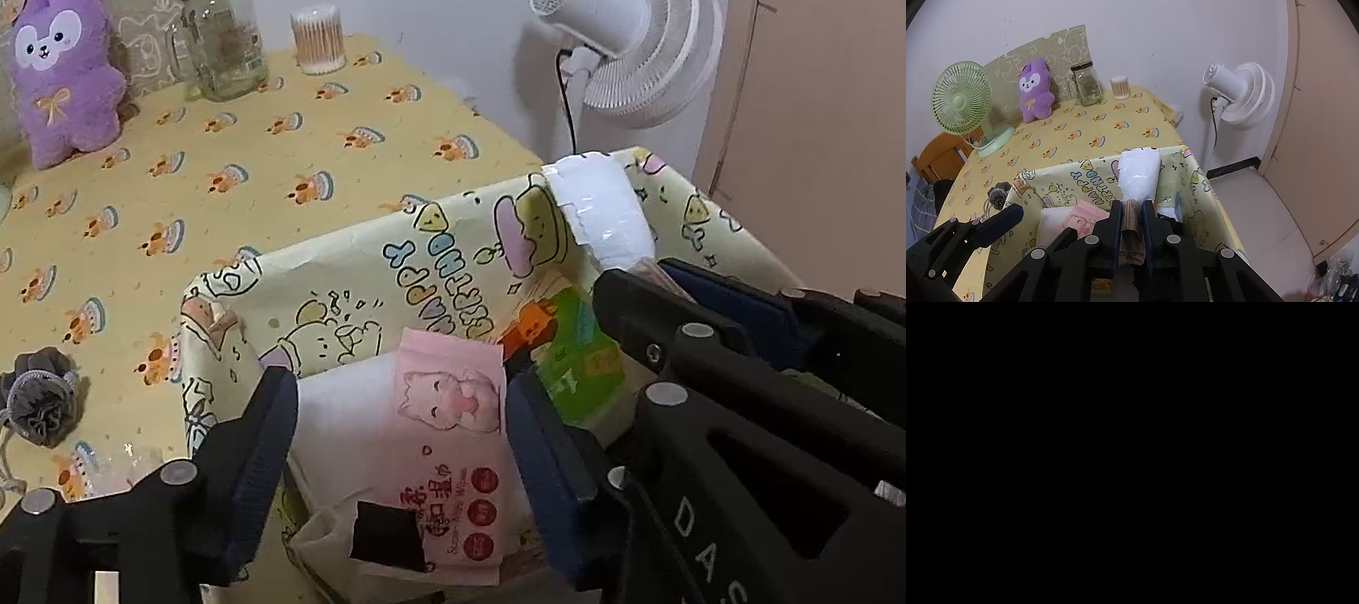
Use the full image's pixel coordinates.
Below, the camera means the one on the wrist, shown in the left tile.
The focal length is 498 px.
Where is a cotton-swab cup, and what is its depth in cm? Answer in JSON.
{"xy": [319, 41], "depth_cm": 51.0}
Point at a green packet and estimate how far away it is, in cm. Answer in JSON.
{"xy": [577, 356], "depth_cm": 16.4}
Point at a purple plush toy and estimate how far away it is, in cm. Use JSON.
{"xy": [66, 63], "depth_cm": 41.1}
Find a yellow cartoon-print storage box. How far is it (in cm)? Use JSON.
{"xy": [392, 269], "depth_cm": 17.5}
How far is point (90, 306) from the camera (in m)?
0.292
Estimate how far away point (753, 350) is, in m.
0.083
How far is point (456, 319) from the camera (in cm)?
20.1
